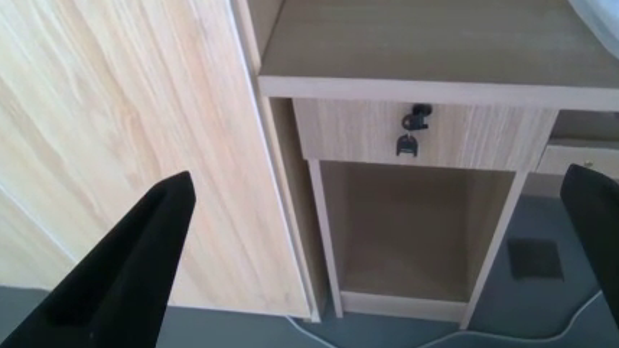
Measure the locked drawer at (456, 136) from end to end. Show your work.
Physical size ≈ 29.6 cm
Edges: (299, 131), (546, 139)
Apparent size = sqrt((546 - 299)^2 + (139 - 131)^2) = 247 px
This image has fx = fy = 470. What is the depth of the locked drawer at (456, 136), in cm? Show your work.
Depth = focal length * physical size / apparent size = 470 * 29.6 / 247 = 56.3 cm
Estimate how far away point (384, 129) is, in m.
0.56
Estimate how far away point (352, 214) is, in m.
1.09
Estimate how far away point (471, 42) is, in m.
0.54
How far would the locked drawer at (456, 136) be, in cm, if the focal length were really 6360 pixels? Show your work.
Depth = focal length * physical size / apparent size = 6360 * 29.6 / 247 = 762.2 cm
